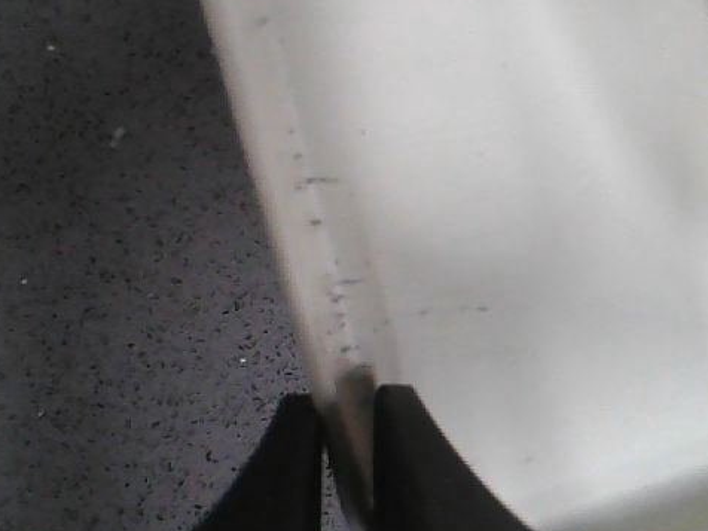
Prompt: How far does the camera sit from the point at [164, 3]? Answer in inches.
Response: Estimated at 10.4 inches.

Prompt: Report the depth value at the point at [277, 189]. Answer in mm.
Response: Its depth is about 167 millimetres.

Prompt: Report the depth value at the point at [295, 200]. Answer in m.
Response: Roughly 0.147 metres from the viewpoint.

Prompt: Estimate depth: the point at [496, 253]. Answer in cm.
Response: 13.9 centimetres from the camera.

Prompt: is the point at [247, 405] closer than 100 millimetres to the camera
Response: no

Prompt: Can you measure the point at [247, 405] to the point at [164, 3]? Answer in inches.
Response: About 5.8 inches apart.

